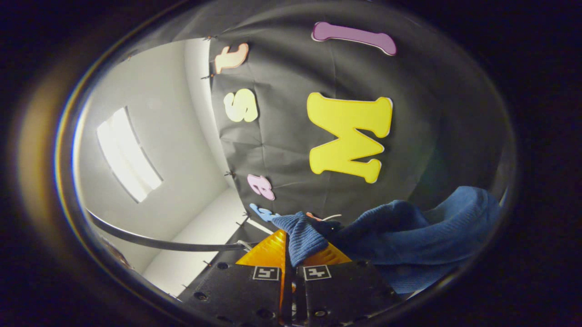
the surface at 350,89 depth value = 36.2 cm.
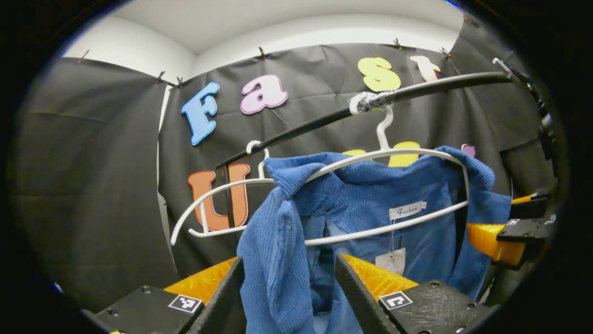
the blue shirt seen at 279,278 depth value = 13.6 cm.
